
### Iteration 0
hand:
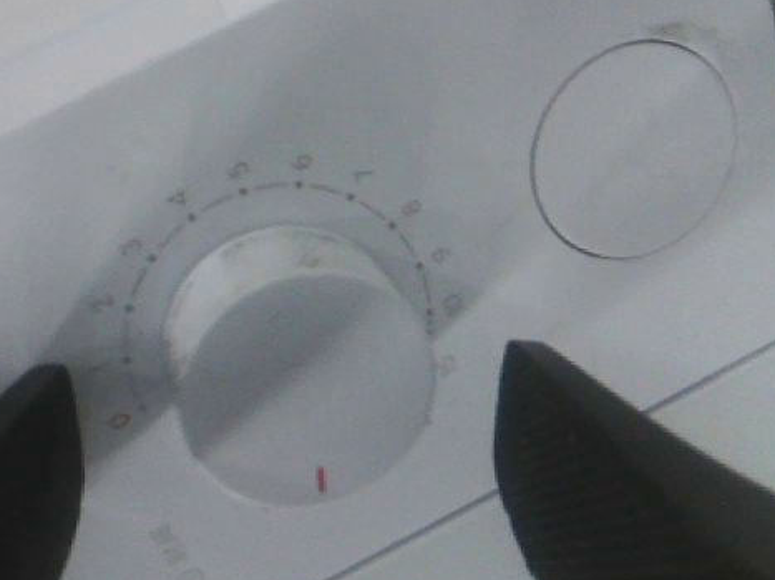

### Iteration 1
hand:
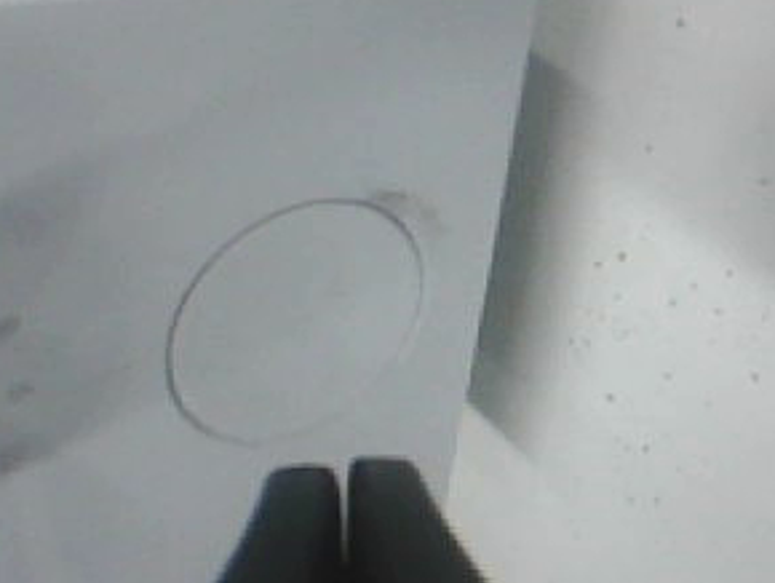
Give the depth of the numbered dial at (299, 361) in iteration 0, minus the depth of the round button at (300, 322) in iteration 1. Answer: -4.9 centimeters
